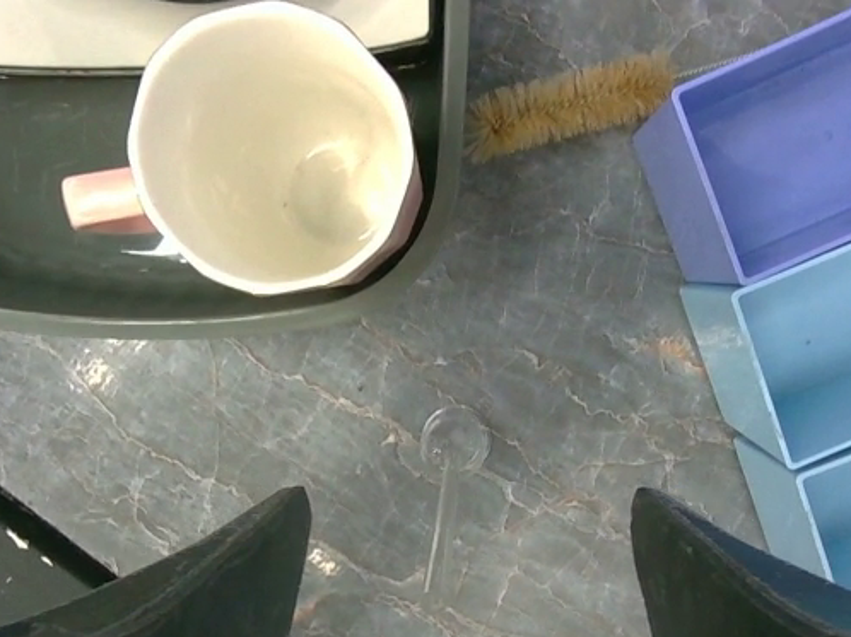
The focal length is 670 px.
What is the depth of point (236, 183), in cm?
24.6
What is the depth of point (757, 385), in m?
0.254
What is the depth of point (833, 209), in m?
0.303
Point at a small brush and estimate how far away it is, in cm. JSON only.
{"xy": [600, 98], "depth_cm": 28.2}
